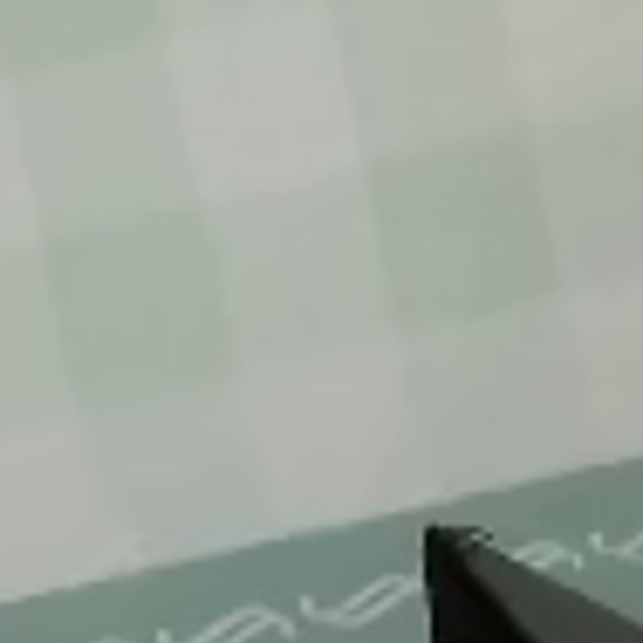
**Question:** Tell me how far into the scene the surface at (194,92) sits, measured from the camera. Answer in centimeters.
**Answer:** 38.0 cm.

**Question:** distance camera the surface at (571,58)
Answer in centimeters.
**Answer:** 38.5 cm.

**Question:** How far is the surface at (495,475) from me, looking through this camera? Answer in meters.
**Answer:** 0.389 m.

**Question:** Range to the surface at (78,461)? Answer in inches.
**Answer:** 15.1 in.

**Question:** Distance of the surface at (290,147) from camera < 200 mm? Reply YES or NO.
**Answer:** NO.

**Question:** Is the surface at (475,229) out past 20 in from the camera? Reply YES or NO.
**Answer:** NO.

